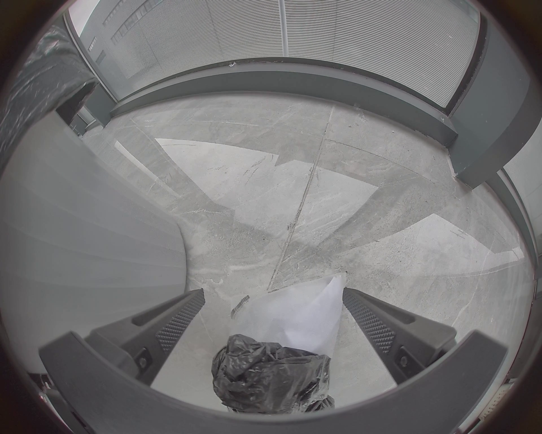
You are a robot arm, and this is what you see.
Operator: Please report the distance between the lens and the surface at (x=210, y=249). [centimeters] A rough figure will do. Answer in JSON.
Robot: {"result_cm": 17}
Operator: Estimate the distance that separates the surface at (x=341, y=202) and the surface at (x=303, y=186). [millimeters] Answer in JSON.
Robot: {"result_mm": 51}
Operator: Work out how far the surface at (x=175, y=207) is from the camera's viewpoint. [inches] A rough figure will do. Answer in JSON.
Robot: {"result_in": 8}
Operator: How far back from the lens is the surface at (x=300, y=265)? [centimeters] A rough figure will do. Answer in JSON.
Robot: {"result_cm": 15}
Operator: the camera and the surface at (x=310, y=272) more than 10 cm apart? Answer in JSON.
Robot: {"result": true}
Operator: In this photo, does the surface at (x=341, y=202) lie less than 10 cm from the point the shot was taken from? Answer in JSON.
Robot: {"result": false}
